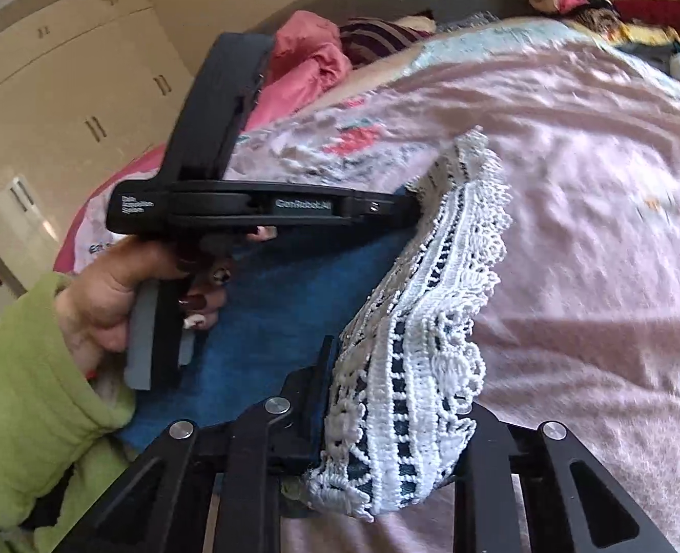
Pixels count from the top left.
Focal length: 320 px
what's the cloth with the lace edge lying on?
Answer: it's lying on a bed with a pinkish floral cover.
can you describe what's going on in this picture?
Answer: someone in a green sleeve is holding a black gripper device that's gripping a piece of blue fabric with a lace edge. another black gripper in the foreground is at the other end of the lace. it's all happening over a bed, with more fabric piled up at the back and pale cabinets off to the left.
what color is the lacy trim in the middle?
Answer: the lacy trim is white.
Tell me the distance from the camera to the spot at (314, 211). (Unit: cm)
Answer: 14.1 cm
